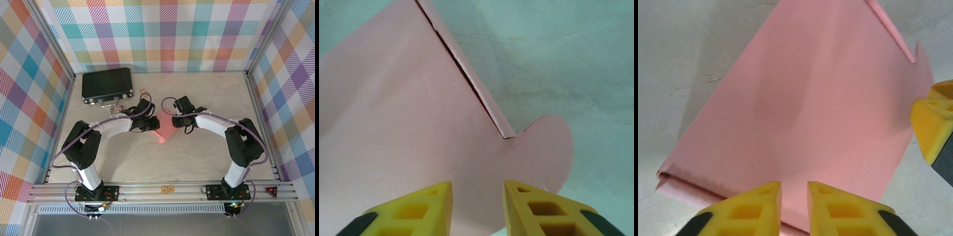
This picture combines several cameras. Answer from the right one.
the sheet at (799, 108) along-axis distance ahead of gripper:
0.033 metres.
